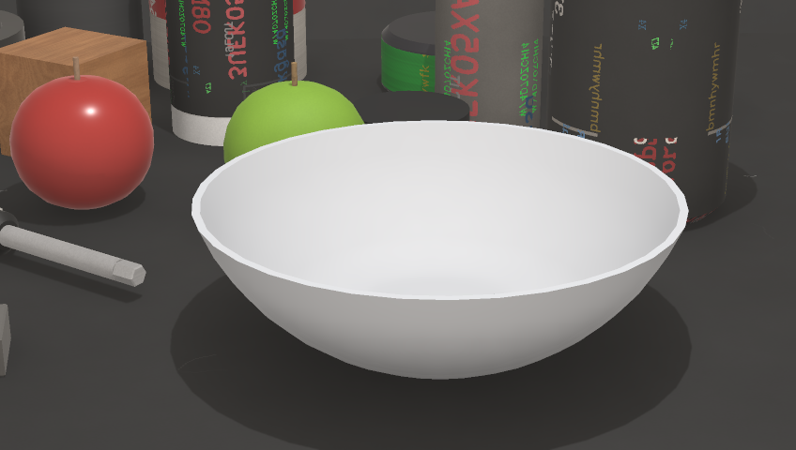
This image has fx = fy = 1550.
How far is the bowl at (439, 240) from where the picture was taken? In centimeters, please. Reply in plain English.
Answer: In this image, the depth of the bowl at (439, 240) is roughly 63.0 cm.
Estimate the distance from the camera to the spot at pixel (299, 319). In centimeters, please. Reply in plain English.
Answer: The image puts the spot at pixel (299, 319) at a depth of 50.9 cm.
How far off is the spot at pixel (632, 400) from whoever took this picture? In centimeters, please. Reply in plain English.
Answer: The spot at pixel (632, 400) sits 52.8 cm from the camera.
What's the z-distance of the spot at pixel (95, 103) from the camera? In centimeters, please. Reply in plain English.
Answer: Looking through the camera, the spot at pixel (95, 103) is about 66.8 cm away.
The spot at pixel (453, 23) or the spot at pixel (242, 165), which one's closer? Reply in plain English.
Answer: For the spot at pixel (242, 165) versus the spot at pixel (453, 23), closer to the camera is the spot at pixel (242, 165).
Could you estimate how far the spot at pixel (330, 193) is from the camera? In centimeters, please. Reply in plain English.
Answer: The range from the camera to the spot at pixel (330, 193) is 62.7 cm.
